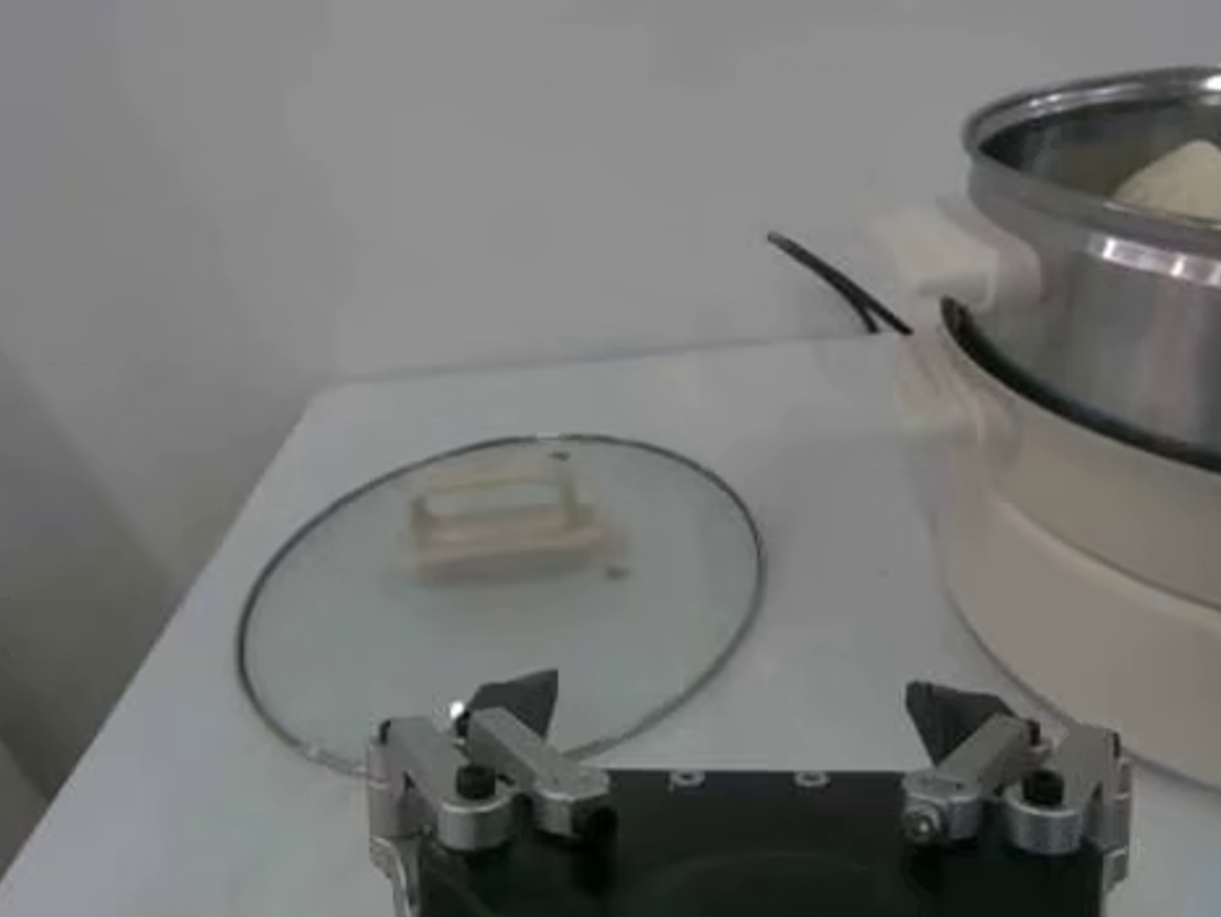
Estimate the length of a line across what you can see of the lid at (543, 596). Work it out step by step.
Physical size ≈ 27.1 cm
Endpoints: (237, 626), (761, 575)
Size in the image = √((761 − 237)² + (626 − 575)²) = 526 px
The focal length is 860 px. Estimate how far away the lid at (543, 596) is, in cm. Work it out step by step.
Depth = focal length × physical size ÷ size in the image = 860 × 27.1 ÷ 526 = 44.3 cm
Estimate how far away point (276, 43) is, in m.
0.544
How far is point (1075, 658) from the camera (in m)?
0.332
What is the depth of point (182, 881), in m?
0.321
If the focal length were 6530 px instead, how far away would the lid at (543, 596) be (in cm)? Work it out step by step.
Depth = focal length × physical size ÷ size in the image = 6530 × 27.1 ÷ 526 = 336.4 cm
